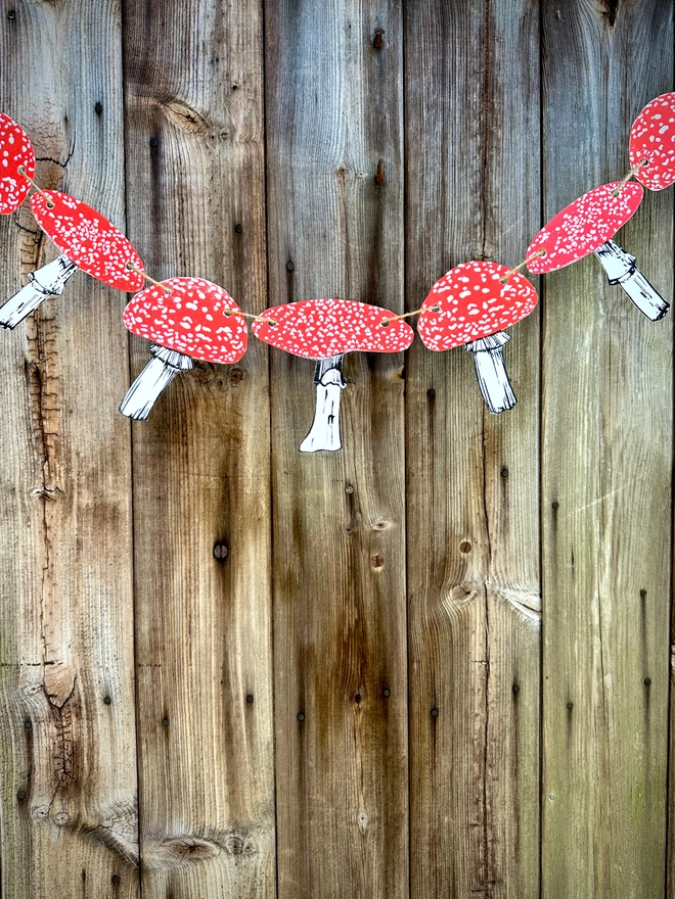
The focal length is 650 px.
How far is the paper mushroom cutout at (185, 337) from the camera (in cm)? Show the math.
Endpoints: (145, 288), (145, 418)
Actual size ≈ 16.7 cm
Size in pixels = 418 − 288 = 130 px
Distance = focal length × actual size / size in pixels = 650 × 16.7 / 130 = 83.5 cm
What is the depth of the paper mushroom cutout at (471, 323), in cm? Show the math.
Endpoints: (490, 261), (490, 412)
Actual size ≈ 19.9 cm
Size in pixels = 412 − 261 = 151 px
Distance = focal length × actual size / size in pixels = 650 × 19.9 / 151 = 85.7 cm
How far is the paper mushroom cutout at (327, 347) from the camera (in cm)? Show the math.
Endpoints: (252, 330), (414, 331)
Actual size ≈ 21.3 cm
Size in pixels = √((414 − 252)² + (331 − 330)²) = 162 px
Distance = focal length × actual size / size in pixels = 650 × 21.3 / 162 = 85.5 cm
